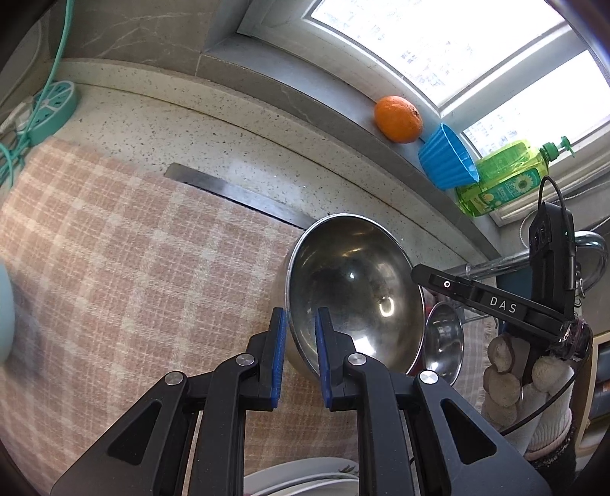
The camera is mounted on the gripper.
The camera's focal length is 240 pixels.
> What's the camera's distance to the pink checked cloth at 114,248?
~15.0 cm.
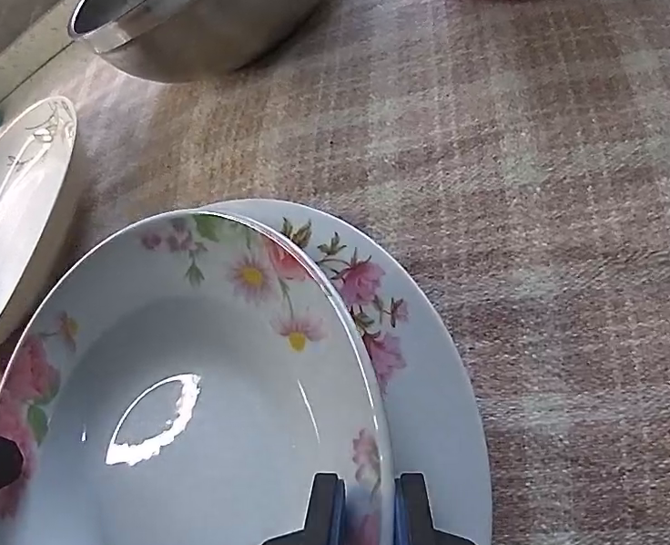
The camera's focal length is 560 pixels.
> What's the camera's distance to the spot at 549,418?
~14.1 cm.
